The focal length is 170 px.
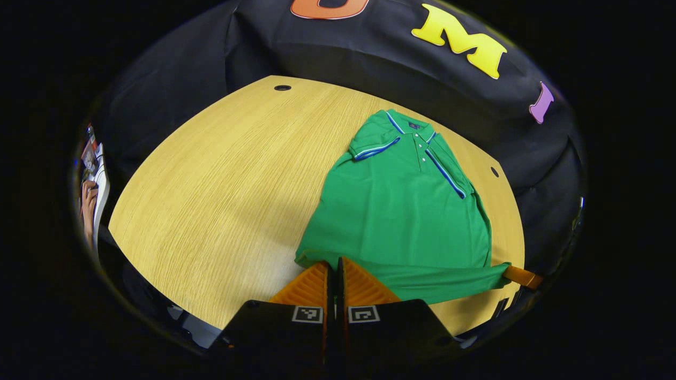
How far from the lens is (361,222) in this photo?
0.707 feet

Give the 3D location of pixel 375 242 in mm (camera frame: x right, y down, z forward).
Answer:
(47, 74, 202)

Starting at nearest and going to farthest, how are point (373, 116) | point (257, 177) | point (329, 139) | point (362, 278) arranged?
point (362, 278) < point (257, 177) < point (329, 139) < point (373, 116)

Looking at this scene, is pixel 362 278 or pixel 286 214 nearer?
pixel 362 278

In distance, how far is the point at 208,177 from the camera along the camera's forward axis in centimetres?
20.5

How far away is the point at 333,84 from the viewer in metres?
0.507

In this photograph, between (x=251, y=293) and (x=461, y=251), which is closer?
(x=251, y=293)

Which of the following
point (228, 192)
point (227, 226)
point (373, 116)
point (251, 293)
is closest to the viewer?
point (251, 293)

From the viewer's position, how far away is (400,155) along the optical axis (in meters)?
0.315

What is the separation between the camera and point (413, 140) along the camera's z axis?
0.363 m

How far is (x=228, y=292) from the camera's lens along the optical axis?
0.129 meters

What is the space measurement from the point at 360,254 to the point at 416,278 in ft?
0.285

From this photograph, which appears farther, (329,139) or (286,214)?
(329,139)

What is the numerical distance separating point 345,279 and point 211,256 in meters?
0.164

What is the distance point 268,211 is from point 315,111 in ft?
0.951

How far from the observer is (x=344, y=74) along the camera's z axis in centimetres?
45.5

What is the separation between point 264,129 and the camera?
0.947 ft

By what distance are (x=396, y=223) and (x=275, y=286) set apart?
179mm

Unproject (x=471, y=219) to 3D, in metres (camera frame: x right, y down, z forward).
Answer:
(0.264, 0.065, 0.257)

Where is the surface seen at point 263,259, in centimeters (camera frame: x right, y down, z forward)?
(-8.4, 8.9, 16.6)

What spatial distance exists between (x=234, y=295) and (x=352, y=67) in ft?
2.227

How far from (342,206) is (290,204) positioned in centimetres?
6.9

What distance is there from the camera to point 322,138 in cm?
30.3
